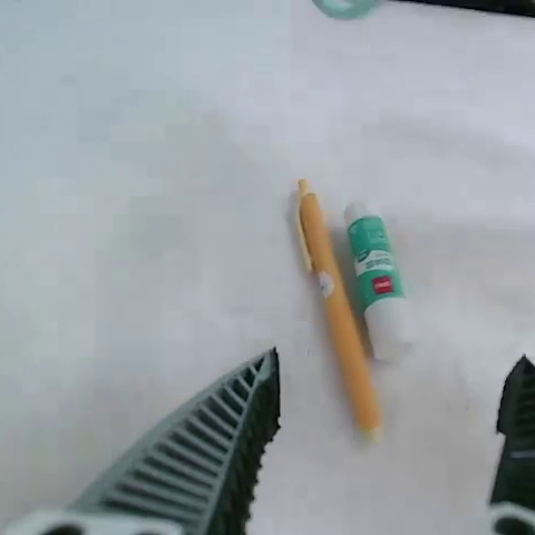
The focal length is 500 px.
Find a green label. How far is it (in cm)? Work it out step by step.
Pixel: (378, 275)
Opposite edges: (355, 265), (391, 256)
Size in pixels = √((391 - 355)² + (265 - 256)²) = 37 px
Real size ≈ 2.1 cm
Distance = focal length × real size / size in pixels = 500 × 2.1 / 37 = 28.4 cm
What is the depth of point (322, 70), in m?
0.392
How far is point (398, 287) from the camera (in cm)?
26.9
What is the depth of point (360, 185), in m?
0.328
